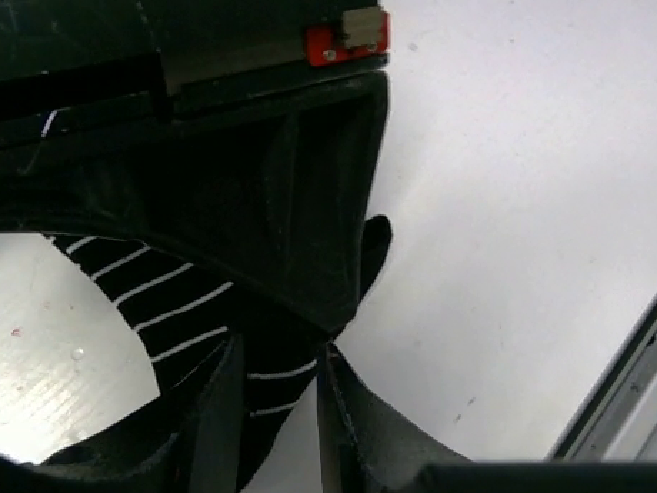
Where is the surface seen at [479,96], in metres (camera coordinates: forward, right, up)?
(0.230, 0.060, 0.059)

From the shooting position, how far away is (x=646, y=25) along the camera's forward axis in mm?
264

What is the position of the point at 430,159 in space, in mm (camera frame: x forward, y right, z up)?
(216, 38, 33)

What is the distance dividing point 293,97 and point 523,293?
0.133 meters

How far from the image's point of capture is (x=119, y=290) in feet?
0.559

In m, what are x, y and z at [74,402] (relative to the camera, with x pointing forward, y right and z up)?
(0.162, -0.076, -0.047)

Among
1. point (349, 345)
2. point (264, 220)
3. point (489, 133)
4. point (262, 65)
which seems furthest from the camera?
point (489, 133)

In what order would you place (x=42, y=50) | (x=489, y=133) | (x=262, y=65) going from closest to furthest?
(x=42, y=50) → (x=262, y=65) → (x=489, y=133)

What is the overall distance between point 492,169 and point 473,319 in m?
0.060

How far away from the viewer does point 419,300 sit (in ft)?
0.652

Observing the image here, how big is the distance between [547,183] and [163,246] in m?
0.163

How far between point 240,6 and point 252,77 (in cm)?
1.4

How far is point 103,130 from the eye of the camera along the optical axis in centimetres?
9.8

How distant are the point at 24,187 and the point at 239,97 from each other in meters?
0.043

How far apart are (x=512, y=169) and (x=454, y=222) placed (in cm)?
3.5

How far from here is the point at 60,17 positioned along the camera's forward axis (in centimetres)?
8.5

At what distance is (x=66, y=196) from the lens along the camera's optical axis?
10.4cm

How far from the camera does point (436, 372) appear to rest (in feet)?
0.633

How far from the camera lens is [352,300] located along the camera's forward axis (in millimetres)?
166

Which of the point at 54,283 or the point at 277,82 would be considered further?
the point at 54,283

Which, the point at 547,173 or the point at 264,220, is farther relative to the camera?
the point at 547,173

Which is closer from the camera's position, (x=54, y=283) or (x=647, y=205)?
(x=54, y=283)

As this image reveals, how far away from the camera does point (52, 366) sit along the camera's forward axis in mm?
163
